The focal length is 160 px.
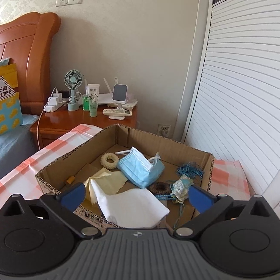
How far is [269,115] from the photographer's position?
32.2cm

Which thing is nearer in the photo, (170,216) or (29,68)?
(170,216)

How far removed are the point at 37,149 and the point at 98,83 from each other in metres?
0.527

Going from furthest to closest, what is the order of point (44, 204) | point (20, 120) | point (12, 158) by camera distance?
point (20, 120), point (12, 158), point (44, 204)

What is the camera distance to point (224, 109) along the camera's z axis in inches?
22.64

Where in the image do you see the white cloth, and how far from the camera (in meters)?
(134, 205), 0.232 meters

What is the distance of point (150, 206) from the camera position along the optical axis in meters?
0.231

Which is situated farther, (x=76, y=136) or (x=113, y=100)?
(x=113, y=100)

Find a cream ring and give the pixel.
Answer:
(109, 160)

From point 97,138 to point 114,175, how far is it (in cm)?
9.9

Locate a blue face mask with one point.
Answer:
[140, 170]

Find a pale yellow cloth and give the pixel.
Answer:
[108,183]

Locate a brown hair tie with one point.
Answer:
(160, 188)

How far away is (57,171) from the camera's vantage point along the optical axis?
25.8 cm

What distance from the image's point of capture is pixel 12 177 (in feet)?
0.934

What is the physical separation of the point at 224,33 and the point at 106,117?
0.690 metres

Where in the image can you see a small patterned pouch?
(183, 185)

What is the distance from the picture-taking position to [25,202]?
0.224 feet

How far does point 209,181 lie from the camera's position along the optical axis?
256 mm

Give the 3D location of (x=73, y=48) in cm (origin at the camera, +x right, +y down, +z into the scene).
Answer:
(-39.1, -55.3, 79.4)

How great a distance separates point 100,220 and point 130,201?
75 millimetres

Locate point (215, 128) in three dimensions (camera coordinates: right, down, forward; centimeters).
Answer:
(32.5, -5.1, 64.1)

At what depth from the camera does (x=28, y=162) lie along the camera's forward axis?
0.340m
